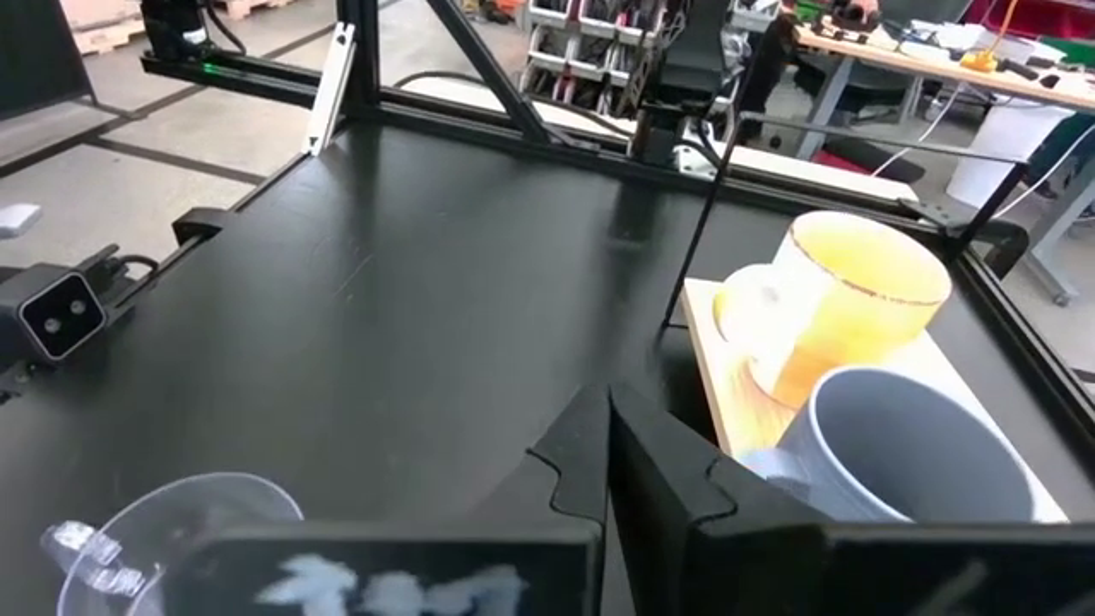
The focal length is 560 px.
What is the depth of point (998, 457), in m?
0.223
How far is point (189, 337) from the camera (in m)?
0.372
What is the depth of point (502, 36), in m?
3.238
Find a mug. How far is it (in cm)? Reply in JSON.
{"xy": [834, 305], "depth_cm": 28.8}
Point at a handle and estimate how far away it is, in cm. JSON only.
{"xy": [777, 464], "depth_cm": 22.0}
